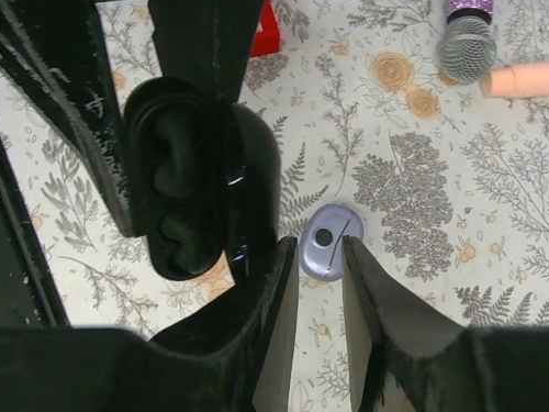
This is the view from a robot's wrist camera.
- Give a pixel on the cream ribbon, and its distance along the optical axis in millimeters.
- I'd need a view that shows the cream ribbon, and this one doesn't.
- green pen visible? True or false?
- false
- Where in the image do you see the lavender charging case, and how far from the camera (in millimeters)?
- (326,242), 376 millimetres
